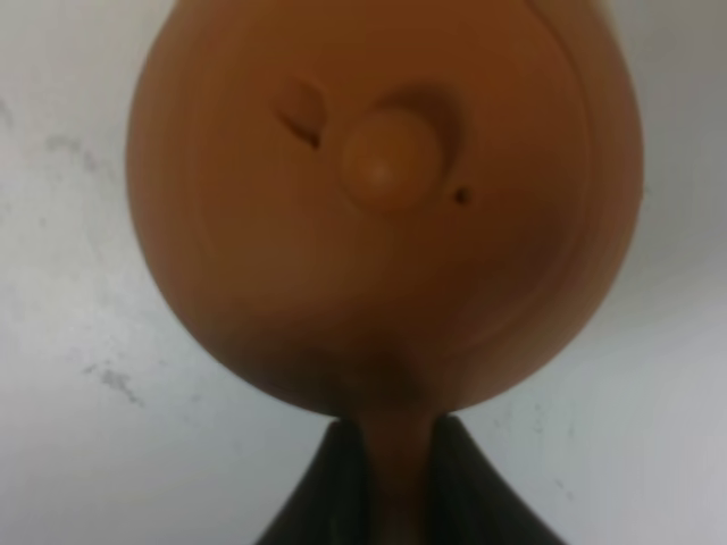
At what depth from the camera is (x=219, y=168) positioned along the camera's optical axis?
150 millimetres

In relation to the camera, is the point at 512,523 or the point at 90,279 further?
the point at 90,279

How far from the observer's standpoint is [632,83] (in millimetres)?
167

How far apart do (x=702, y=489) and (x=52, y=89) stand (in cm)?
20.3

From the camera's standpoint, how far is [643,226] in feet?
0.58

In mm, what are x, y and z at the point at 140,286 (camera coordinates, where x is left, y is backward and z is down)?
(60, -184, 3)

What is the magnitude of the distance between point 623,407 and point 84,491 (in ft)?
0.50

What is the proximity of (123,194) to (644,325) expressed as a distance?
5.50 inches

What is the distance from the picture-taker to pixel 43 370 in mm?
191

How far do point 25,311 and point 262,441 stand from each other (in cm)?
7.3

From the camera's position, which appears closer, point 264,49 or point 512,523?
point 512,523

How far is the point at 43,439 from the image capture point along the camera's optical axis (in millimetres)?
196

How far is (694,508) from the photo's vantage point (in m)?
0.20

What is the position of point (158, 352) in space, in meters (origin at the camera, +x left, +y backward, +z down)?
(0.056, -0.189, 0.021)

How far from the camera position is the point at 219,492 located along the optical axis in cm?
19.9

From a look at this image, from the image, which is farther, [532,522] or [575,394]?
[575,394]

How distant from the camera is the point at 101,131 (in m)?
0.17
